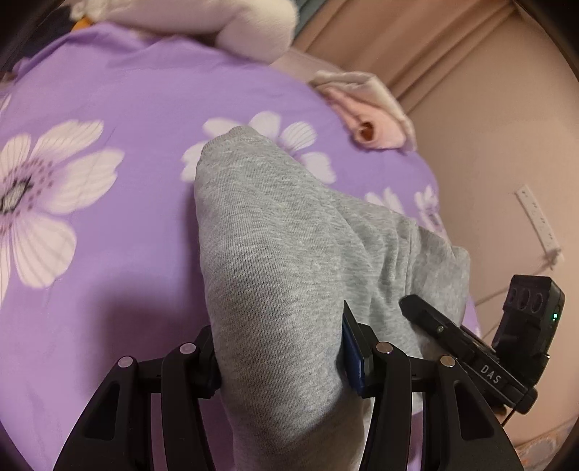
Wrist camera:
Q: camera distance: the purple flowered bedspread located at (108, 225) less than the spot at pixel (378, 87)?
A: yes
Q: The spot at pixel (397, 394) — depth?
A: approx. 0.050 m
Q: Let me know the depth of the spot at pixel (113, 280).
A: approx. 0.123 m
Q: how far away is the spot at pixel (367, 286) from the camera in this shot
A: approx. 0.132 m
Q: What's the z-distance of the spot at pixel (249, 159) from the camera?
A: approx. 0.129 m
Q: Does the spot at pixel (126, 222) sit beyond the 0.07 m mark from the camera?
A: yes
